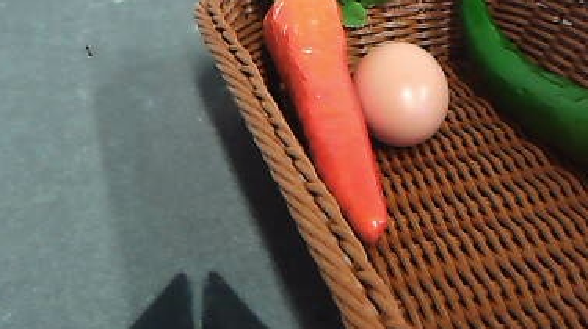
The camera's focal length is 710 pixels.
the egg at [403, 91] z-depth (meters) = 0.32
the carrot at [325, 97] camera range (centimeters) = 32
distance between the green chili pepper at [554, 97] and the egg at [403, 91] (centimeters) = 7
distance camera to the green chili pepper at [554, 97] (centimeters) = 33
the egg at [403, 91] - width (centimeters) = 4
